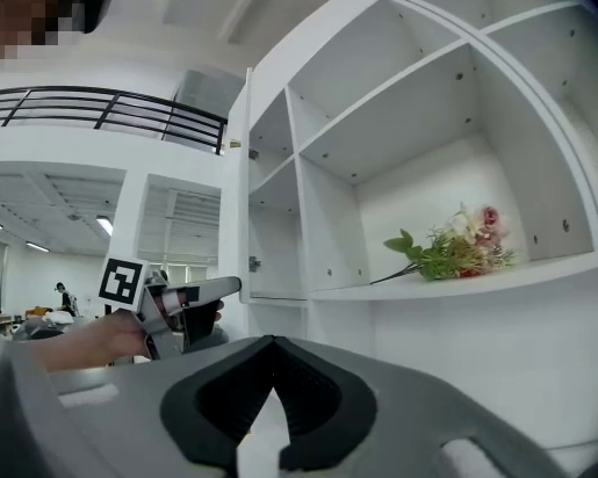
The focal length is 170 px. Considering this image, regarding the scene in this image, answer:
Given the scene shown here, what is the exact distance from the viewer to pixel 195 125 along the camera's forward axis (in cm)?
182.5

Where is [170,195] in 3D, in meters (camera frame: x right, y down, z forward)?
(-1.439, -0.525, 1.659)

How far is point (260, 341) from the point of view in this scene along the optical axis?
0.297ft

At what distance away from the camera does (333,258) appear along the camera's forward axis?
0.372 m

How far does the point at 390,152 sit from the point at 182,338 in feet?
1.790

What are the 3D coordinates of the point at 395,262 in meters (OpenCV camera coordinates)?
(0.244, 0.057, 0.422)

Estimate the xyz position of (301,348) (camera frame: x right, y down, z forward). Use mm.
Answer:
(3, 59, 85)

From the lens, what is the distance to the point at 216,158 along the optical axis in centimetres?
171.9

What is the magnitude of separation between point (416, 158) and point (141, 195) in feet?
5.934

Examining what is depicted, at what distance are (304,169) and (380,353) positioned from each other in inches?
19.87

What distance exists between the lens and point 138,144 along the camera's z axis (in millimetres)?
1161

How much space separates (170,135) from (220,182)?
37.70 inches

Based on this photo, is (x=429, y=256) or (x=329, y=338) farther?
(x=329, y=338)

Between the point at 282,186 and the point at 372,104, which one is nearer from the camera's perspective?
the point at 372,104

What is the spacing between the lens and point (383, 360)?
15.53 inches

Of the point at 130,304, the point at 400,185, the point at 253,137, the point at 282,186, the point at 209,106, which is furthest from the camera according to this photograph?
the point at 209,106

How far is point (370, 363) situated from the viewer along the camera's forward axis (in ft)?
0.222

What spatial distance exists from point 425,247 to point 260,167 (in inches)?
24.06

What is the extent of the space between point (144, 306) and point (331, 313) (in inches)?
12.29

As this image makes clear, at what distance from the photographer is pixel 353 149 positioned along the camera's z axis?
0.380 meters

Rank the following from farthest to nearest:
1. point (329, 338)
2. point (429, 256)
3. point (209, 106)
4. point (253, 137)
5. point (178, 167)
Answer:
1. point (209, 106)
2. point (178, 167)
3. point (253, 137)
4. point (329, 338)
5. point (429, 256)

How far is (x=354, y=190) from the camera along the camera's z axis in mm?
526

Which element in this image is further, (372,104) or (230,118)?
(230,118)
